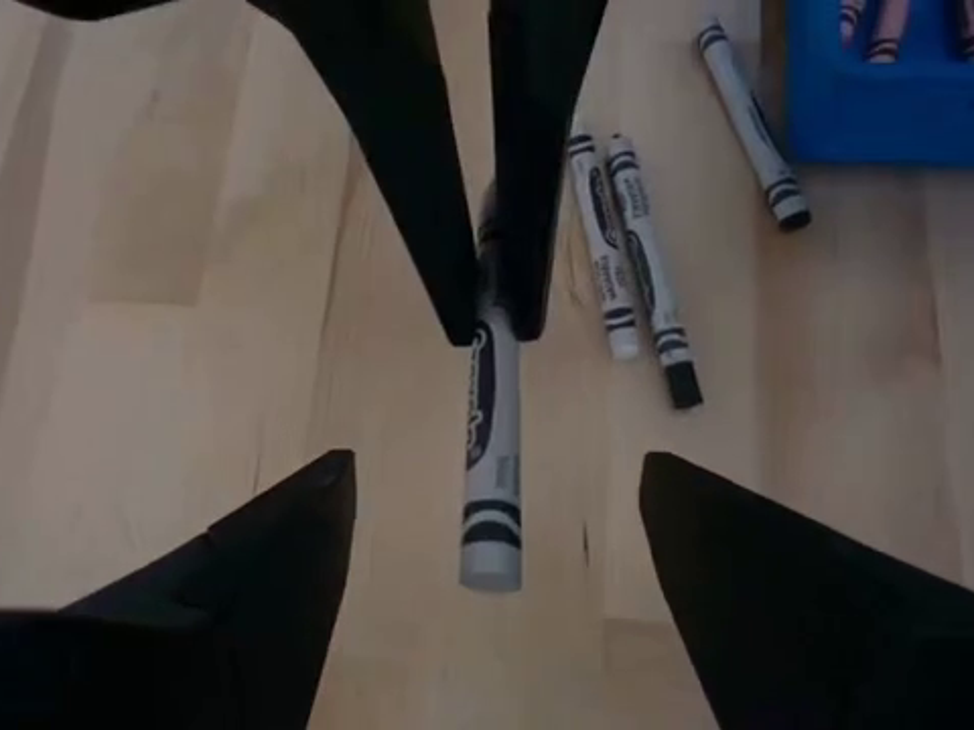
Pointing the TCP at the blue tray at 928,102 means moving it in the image up.
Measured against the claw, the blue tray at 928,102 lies right.
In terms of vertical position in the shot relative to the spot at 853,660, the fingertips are further up.
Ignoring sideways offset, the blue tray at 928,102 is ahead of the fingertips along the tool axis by 77 mm.
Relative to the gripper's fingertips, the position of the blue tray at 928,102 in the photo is higher.
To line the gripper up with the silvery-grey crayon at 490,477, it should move 4 mm to the left and 9 mm up.
